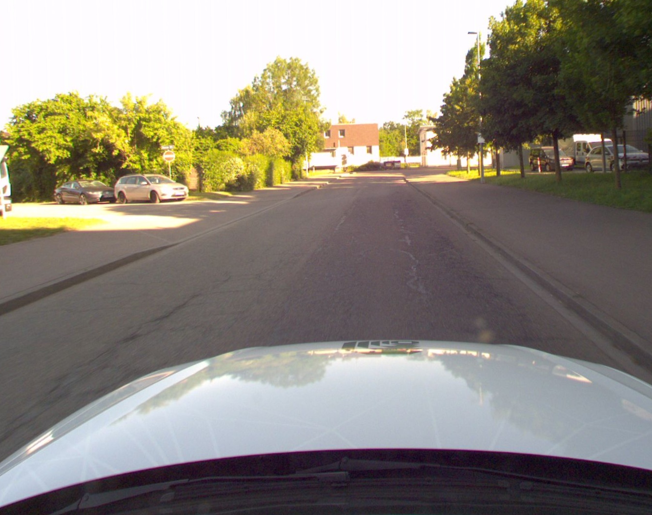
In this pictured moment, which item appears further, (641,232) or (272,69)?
(272,69)

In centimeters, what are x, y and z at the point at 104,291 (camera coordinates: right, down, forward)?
(-306, 40, 723)

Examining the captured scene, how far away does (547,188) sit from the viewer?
16850 mm

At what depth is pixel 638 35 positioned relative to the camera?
28.7ft

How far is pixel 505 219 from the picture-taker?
35.6ft

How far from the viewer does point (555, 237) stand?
322 inches

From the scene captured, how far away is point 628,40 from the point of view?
8.35 metres

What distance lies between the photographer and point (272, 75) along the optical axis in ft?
170

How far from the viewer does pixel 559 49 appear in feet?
44.2

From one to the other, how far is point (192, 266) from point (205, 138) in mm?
52817

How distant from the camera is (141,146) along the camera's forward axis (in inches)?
1173

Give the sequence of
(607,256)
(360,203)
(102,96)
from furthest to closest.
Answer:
(102,96) → (360,203) → (607,256)

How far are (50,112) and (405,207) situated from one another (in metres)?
24.9

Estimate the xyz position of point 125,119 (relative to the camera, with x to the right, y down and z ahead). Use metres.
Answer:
(-11.92, -8.26, 28.74)

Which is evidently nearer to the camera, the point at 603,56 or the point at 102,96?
the point at 603,56

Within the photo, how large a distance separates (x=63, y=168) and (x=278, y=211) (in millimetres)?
21520

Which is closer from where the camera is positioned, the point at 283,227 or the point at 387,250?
the point at 387,250

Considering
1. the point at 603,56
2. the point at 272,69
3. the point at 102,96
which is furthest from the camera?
the point at 272,69

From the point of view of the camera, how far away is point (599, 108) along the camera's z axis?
14.1m

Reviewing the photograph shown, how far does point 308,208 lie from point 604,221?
1026 cm

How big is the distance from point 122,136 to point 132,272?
22868 millimetres

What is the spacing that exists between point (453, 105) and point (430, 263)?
28.3 m

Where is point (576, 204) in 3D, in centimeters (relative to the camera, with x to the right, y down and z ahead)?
(732, -149, 1311)
